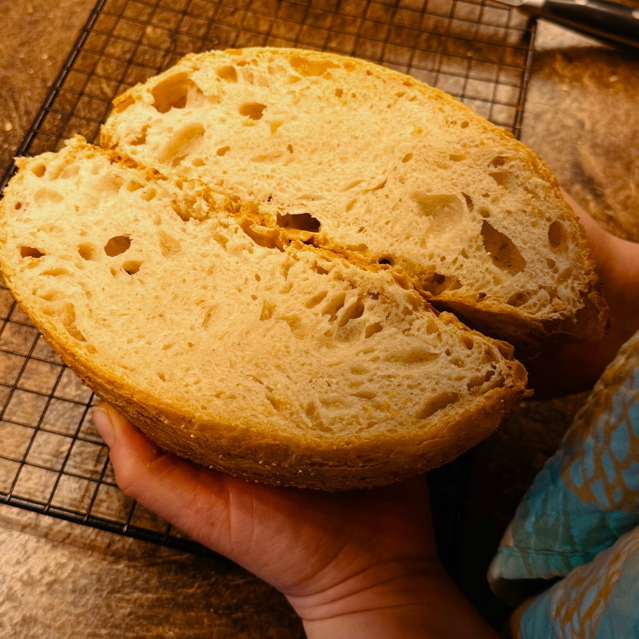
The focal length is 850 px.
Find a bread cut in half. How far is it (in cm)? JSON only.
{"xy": [377, 178], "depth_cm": 34.5}
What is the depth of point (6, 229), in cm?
33.7
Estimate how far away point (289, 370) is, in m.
0.31
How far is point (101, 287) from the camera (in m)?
0.33
